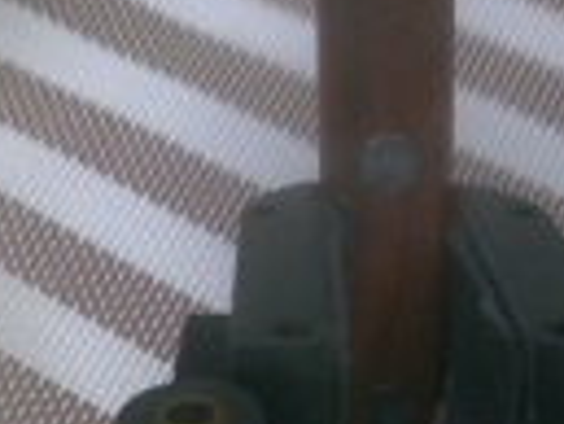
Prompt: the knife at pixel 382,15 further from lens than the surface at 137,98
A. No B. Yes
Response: A

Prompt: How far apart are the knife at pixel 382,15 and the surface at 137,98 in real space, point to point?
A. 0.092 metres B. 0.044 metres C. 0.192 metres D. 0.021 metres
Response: A

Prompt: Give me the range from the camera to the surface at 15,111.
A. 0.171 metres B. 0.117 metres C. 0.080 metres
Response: A

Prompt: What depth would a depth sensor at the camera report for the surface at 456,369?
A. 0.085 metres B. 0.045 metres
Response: A

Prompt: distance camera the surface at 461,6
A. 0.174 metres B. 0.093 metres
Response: A

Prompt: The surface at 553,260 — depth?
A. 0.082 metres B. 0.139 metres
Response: A

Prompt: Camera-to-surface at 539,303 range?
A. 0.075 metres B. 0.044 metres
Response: A

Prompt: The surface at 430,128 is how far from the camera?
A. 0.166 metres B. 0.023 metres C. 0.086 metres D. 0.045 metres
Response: C

